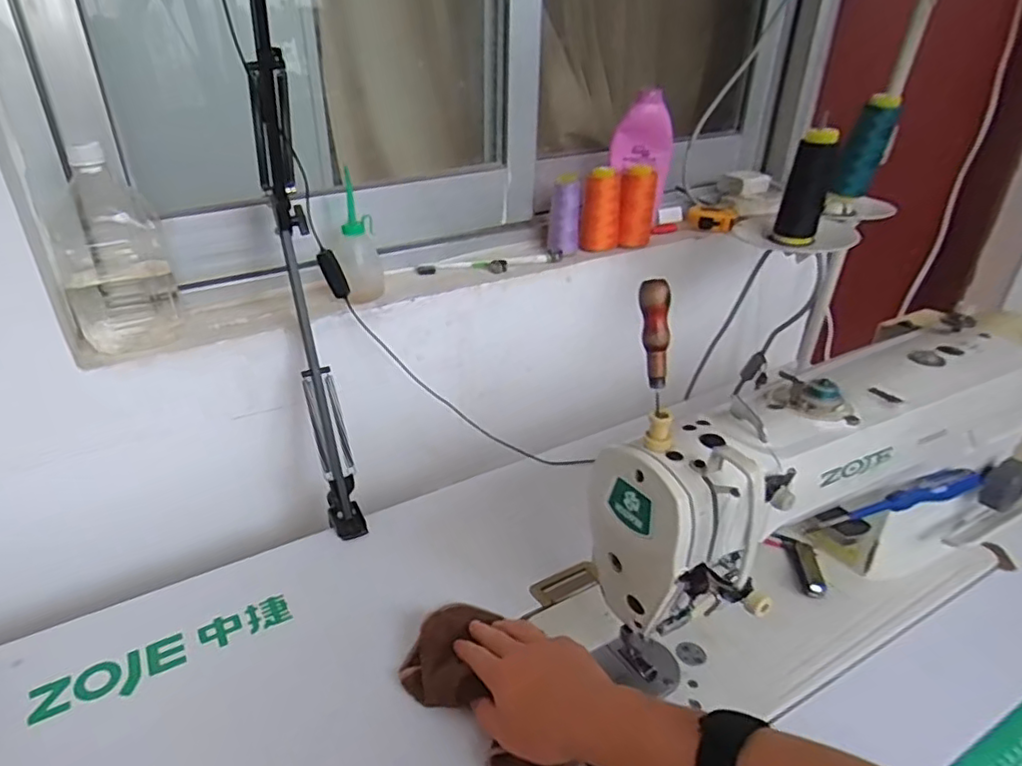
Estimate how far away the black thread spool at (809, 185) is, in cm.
62.6
